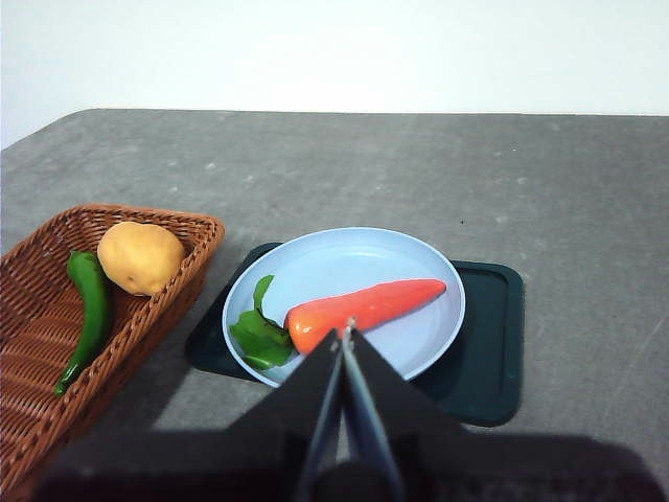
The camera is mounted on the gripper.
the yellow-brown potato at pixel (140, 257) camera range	40.1 centimetres
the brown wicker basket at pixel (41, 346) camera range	41.4 centimetres
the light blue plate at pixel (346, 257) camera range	45.5 centimetres
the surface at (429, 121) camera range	70.7 centimetres
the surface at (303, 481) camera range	7.4 centimetres
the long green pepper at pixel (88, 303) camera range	40.2 centimetres
